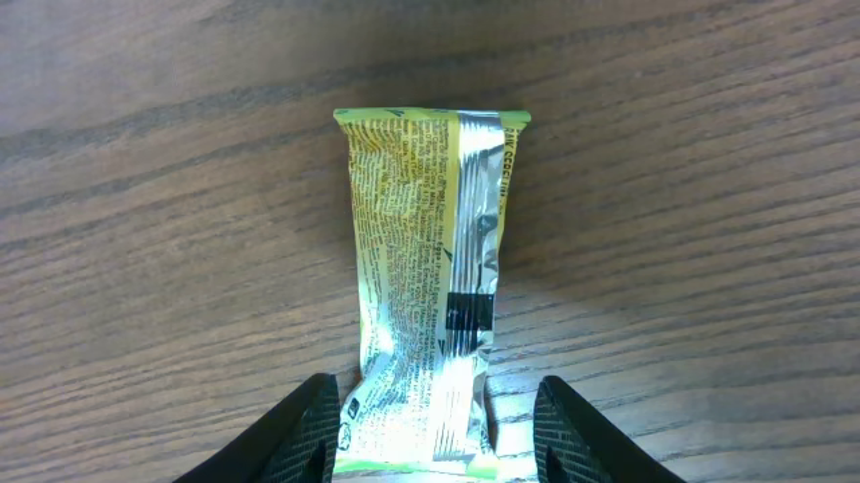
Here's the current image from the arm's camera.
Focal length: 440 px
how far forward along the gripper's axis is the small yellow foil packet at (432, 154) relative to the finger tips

0.043m.

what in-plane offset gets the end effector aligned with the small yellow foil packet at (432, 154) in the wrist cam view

Right by 0.000m; up by 0.042m.

